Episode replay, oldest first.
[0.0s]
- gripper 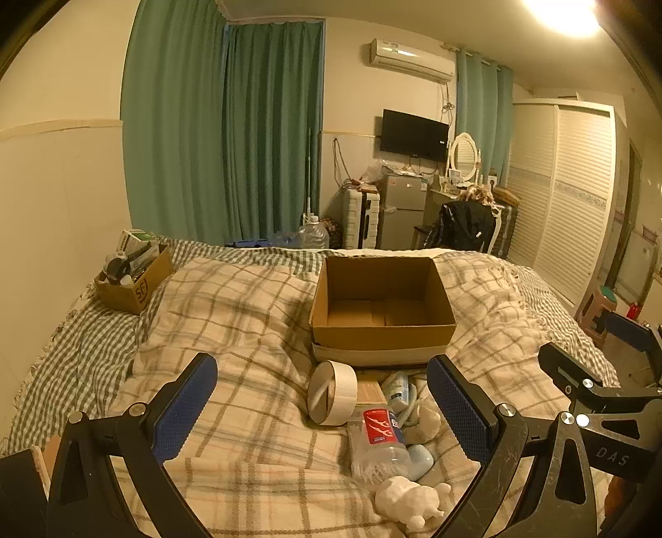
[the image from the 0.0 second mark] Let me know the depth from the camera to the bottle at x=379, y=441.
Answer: 21.9 cm
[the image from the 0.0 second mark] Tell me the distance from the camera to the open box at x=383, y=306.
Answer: 52.1 cm
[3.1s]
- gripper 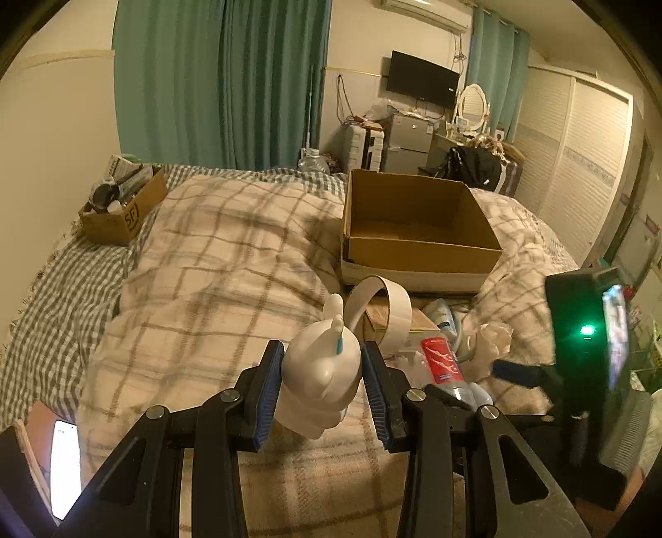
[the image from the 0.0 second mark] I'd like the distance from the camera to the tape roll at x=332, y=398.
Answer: 26.7 cm
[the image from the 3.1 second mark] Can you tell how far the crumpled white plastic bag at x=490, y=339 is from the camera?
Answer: 21.5 cm
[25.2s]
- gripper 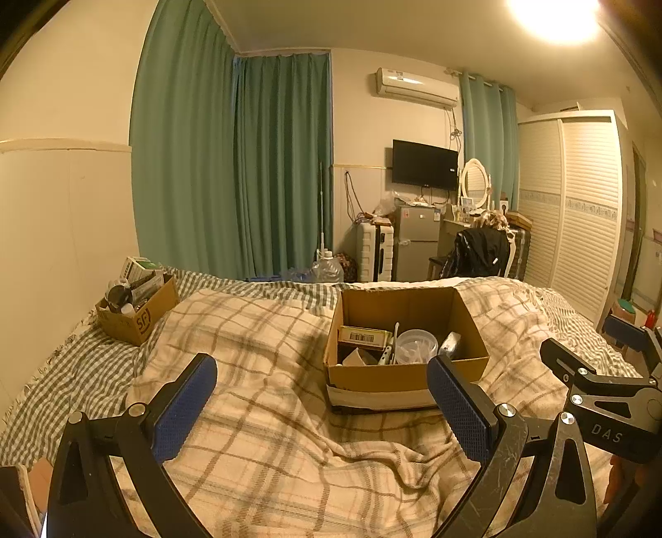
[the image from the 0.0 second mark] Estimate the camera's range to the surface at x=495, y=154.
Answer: 214.9 cm
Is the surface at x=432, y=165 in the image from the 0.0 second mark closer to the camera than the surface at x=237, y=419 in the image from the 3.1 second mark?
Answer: no
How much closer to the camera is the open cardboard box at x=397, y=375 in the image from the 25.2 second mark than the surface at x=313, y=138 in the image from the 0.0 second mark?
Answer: 185.5 cm
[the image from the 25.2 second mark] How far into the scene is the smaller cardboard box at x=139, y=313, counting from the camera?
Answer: 47.2 cm
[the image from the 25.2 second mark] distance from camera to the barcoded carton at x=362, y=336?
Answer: 37.5 cm
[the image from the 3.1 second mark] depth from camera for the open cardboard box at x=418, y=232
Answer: 45.2 cm
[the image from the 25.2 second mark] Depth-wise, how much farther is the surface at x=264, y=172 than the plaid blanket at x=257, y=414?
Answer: 197.5 cm
